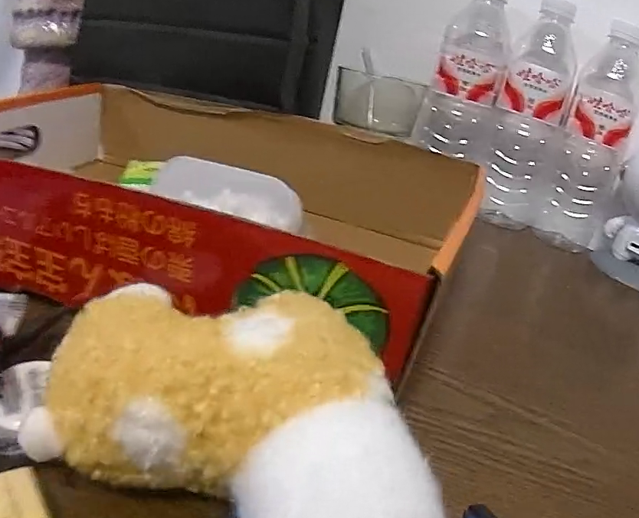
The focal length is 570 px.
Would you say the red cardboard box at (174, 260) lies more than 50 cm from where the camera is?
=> No.
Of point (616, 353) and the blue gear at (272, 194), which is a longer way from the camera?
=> I'd need a view that shows the blue gear, and this one doesn't.
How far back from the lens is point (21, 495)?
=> Point (21, 495) sits 14.0 cm from the camera.
